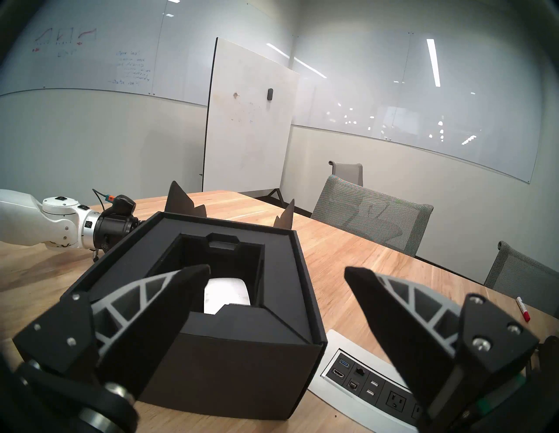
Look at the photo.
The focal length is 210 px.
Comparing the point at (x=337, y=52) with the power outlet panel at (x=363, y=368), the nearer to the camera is the power outlet panel at (x=363, y=368).
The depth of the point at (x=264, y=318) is 0.6 ft.
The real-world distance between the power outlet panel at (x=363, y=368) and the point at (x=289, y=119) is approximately 9.0 ft.
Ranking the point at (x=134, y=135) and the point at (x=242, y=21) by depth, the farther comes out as the point at (x=242, y=21).
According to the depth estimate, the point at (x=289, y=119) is 8.7 ft from the camera.
